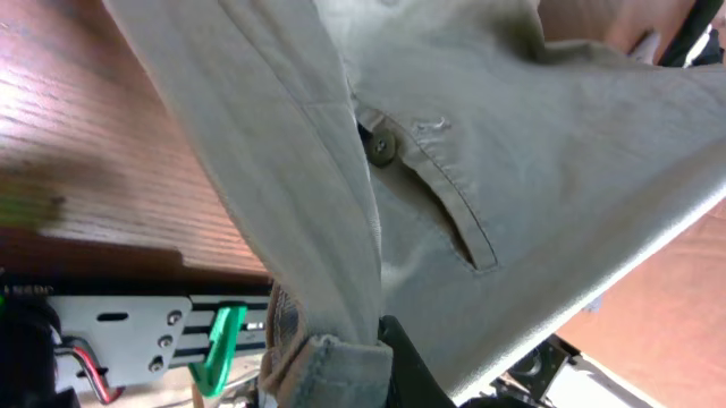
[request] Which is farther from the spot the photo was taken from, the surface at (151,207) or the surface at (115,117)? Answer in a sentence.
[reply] The surface at (151,207) is deeper.
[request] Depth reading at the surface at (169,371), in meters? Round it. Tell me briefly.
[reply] Roughly 0.23 m from the viewpoint.
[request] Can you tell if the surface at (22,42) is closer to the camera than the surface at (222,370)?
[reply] Yes
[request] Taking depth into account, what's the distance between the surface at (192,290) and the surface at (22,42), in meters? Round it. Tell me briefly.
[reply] 0.18 m or so.
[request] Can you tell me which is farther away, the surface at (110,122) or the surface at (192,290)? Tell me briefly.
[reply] Probably the surface at (192,290).
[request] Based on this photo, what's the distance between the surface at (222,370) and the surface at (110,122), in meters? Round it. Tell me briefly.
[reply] approx 0.18 m
